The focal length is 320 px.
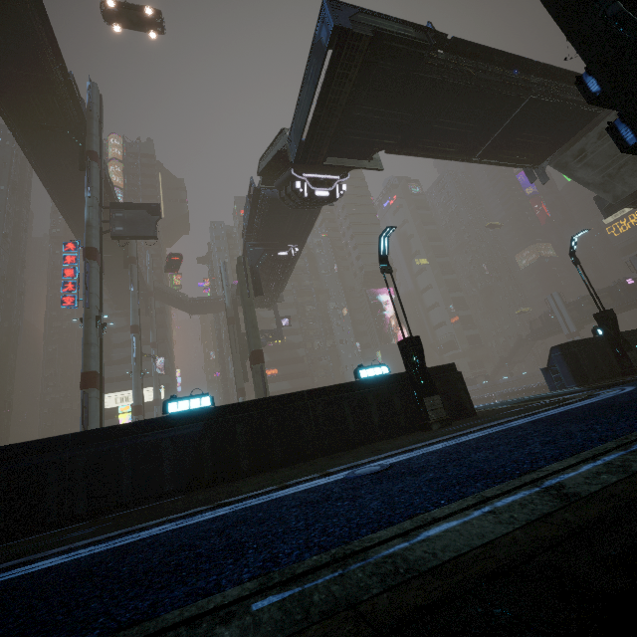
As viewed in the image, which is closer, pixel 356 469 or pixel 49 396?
pixel 356 469

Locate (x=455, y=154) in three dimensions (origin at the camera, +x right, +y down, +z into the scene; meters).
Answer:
(8.22, -9.83, 19.12)

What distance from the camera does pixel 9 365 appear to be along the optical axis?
58.2 m

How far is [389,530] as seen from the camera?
239cm

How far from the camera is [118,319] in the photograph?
58625mm

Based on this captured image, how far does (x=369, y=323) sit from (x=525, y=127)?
2327 inches

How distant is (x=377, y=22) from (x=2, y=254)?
78.5 m

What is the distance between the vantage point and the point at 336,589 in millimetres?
1732

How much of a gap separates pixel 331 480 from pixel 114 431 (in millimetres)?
6059

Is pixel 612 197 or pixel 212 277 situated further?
pixel 212 277

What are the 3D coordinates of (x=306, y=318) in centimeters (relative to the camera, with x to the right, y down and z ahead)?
(-281, -11, 7181)

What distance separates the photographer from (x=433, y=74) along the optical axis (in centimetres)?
1412

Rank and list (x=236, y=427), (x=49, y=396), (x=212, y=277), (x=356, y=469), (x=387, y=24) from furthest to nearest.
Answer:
(x=49, y=396) → (x=212, y=277) → (x=387, y=24) → (x=236, y=427) → (x=356, y=469)

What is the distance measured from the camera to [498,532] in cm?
200

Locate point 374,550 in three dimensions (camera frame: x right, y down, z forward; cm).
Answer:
(37, 152, 209)

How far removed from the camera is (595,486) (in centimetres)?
239

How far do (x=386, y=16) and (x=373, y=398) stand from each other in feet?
47.5

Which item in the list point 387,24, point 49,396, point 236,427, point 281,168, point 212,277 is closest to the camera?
point 236,427

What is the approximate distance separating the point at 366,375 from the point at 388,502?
24.8 ft

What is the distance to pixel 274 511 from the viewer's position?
3.90m

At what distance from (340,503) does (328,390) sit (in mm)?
6581

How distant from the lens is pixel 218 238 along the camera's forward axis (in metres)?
70.9

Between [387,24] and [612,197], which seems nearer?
[387,24]
